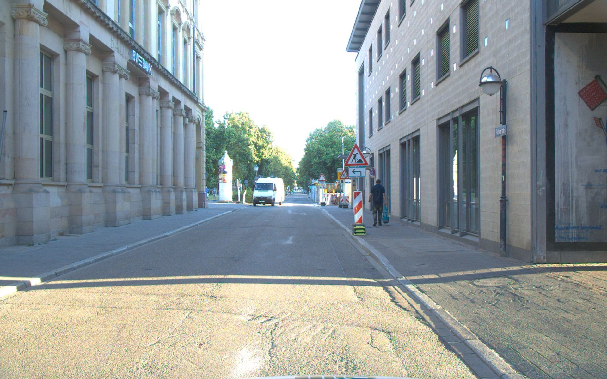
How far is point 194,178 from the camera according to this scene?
33865mm

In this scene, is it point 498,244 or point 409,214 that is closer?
point 498,244

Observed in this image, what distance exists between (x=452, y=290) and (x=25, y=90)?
461 inches

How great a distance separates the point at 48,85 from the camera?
16.0 metres

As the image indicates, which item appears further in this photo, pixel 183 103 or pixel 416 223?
pixel 183 103

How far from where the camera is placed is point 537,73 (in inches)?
368

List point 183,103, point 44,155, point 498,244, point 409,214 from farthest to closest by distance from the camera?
point 183,103
point 409,214
point 44,155
point 498,244

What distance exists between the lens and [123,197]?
19776 millimetres

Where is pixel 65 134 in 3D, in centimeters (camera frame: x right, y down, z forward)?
(-774, -159, 1629)

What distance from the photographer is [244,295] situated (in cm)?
748

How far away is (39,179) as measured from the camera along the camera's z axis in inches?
538

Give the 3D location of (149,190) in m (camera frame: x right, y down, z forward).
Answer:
(-7.41, 0.17, 23.78)

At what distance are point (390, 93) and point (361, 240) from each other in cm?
1123

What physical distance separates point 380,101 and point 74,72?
16221 mm

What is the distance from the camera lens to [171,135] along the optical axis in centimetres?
2764

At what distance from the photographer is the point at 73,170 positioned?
16.3 metres

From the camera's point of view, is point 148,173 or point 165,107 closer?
point 148,173

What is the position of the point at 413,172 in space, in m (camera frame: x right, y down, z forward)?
(4.05, -0.50, 19.67)

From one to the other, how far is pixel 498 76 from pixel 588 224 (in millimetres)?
3570

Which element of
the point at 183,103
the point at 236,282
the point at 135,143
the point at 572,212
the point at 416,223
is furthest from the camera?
the point at 183,103

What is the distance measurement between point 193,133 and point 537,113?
88.4ft

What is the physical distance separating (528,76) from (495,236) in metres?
3.43

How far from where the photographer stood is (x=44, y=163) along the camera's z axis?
15.3 metres
